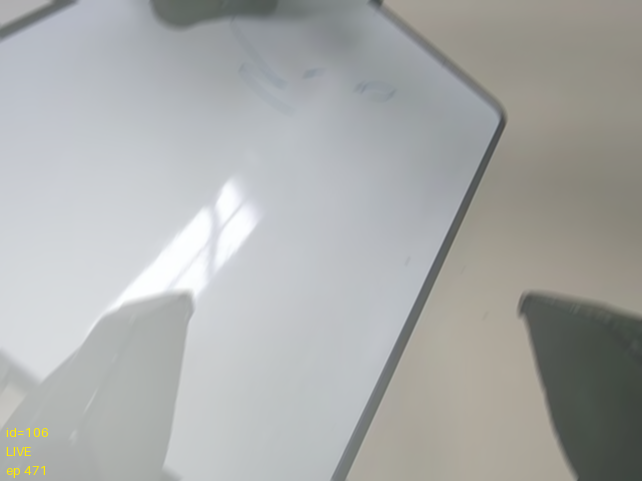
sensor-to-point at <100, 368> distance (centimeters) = 6.5
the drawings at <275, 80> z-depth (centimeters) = 21.1
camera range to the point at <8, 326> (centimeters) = 12.1
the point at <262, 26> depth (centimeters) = 22.3
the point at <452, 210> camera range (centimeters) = 21.6
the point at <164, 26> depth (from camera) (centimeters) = 19.8
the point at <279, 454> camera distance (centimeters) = 13.5
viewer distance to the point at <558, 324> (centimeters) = 9.0
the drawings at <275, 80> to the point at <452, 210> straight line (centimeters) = 9.2
